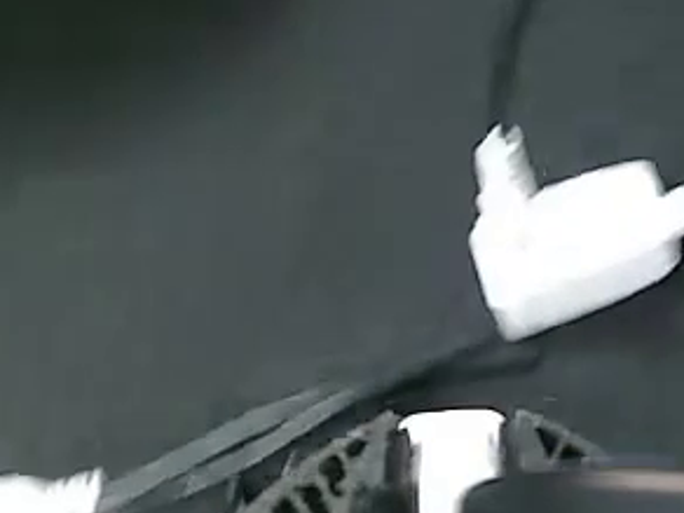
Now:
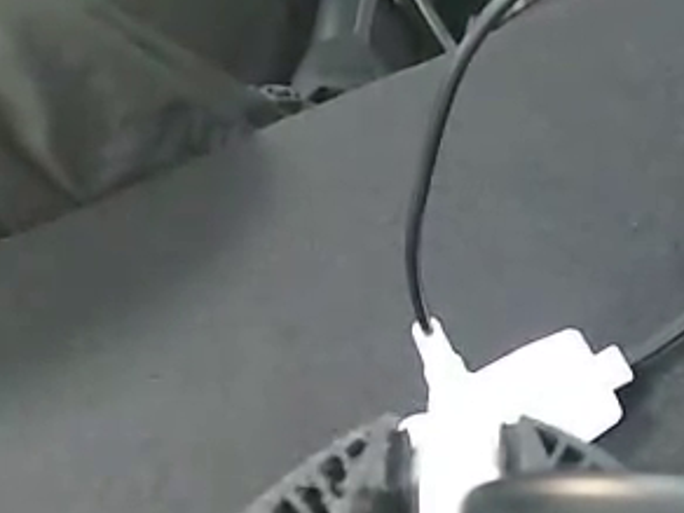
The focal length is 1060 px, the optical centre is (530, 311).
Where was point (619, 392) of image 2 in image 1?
[683, 239]
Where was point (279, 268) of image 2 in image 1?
[328, 50]
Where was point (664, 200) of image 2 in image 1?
out of view
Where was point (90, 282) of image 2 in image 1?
[120, 33]
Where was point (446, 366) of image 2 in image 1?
[516, 181]
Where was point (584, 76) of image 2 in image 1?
out of view
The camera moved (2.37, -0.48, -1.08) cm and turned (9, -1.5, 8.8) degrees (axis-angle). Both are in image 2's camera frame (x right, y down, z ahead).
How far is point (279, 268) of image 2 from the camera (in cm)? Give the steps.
In image 1: (328, 50)
Lens distortion: small
Corrected for the turn = (328, 50) rotated by (-9, 1.5, -8.8) degrees = (337, 252)
Parallax in x = 337 - 279 = 58 px
Pixels from centre = 337 - 530 = -193 px
Depth = (focal length * move right - pixels from centre * move ahead) / parallax = (1060 * 2.37 - (-193) * (-1.08)) / 58 = (2512.2 - 208.44) / 58 = 2303.76 / 58 = 39.7 cm
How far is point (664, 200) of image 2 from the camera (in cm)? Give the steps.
In image 1: out of view, so can't triangulate
Estimated depth: about 34.3 cm
